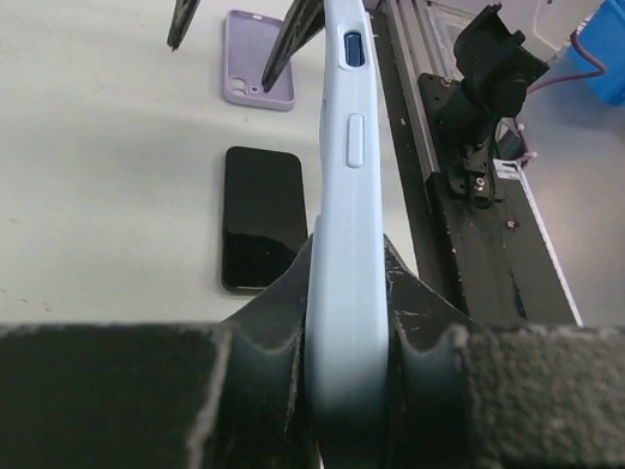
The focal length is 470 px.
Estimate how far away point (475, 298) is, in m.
0.428
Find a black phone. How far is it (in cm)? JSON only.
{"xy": [262, 216], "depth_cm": 40.5}
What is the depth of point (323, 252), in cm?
9.3
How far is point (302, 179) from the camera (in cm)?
45.2
